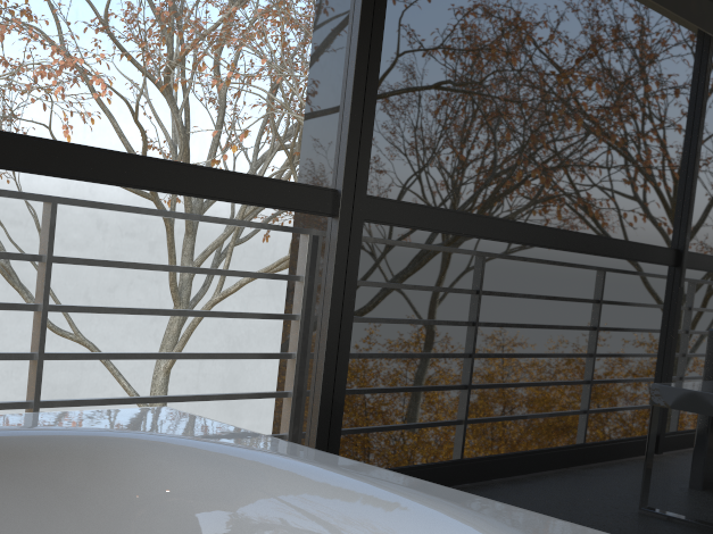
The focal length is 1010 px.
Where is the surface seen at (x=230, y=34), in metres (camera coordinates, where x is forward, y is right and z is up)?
(16.80, -2.09, 3.84)

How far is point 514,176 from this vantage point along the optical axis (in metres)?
2.98

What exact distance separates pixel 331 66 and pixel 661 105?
17.1 ft

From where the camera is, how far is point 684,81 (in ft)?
8.76

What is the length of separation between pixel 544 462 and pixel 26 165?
1.62 meters

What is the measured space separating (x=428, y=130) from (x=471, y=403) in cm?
87

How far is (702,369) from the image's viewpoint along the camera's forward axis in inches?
102

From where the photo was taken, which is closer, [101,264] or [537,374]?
[537,374]

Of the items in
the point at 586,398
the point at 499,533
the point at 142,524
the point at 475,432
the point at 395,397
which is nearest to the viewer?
the point at 499,533

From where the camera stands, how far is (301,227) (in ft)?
24.5

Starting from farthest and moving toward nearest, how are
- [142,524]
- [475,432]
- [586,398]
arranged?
[475,432] → [586,398] → [142,524]

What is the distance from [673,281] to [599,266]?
0.21 meters

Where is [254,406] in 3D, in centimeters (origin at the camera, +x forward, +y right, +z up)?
(506, -52, -70)

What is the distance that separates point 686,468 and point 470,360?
0.71 meters

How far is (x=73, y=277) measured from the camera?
4.28 meters

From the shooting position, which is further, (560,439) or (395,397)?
(395,397)

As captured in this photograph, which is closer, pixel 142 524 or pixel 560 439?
pixel 142 524

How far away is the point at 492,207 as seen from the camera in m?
3.03

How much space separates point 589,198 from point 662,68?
382mm

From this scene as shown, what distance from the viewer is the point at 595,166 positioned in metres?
2.82

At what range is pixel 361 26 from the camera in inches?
132

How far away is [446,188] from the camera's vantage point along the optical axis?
124 inches

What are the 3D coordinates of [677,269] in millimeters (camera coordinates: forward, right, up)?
(2646, 823, -9)
